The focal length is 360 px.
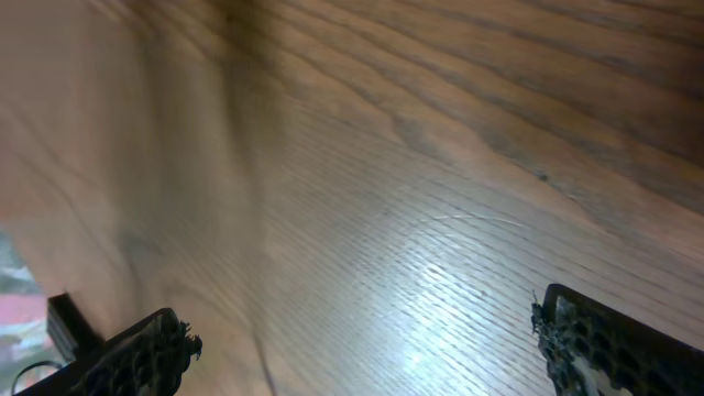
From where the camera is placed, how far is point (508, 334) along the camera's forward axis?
0.164m

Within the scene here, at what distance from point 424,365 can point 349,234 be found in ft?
0.267

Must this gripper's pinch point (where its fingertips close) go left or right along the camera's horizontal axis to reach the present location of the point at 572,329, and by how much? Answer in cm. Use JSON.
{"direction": "right", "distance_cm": 4.8}

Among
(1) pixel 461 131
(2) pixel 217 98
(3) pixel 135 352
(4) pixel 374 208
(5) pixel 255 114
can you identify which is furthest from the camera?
(2) pixel 217 98

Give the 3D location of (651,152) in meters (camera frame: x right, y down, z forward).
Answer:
(0.110, -0.016, 0.128)

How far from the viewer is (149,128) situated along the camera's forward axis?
320mm

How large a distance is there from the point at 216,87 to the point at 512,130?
0.674 feet

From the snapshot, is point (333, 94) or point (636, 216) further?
point (333, 94)

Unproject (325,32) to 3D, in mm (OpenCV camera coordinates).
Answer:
(-13, -92, 201)

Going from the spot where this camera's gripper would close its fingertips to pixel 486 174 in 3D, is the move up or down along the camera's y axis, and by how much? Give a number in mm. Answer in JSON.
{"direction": "up", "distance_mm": 45}

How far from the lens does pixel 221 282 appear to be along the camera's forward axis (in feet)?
0.935

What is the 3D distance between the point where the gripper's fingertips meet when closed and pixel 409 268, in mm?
100

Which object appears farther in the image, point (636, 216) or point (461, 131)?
point (461, 131)

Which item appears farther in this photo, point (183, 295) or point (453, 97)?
point (183, 295)

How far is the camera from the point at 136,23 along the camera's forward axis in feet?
1.022

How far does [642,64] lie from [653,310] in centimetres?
9.1

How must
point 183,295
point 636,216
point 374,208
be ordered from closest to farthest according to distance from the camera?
1. point 636,216
2. point 374,208
3. point 183,295

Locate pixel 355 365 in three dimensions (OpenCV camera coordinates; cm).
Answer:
(0.4, 10.4, 21.8)

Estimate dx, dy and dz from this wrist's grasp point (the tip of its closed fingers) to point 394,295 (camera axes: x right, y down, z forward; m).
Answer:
(0.025, 0.020, 0.102)

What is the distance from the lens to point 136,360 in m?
0.077

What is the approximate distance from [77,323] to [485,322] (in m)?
0.532

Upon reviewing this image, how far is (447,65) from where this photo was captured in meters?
0.165

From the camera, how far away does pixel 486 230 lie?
6.46 inches

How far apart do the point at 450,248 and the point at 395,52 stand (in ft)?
0.333

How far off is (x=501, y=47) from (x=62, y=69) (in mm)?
486

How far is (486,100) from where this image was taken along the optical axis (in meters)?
0.157

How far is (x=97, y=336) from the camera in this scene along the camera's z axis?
454 millimetres
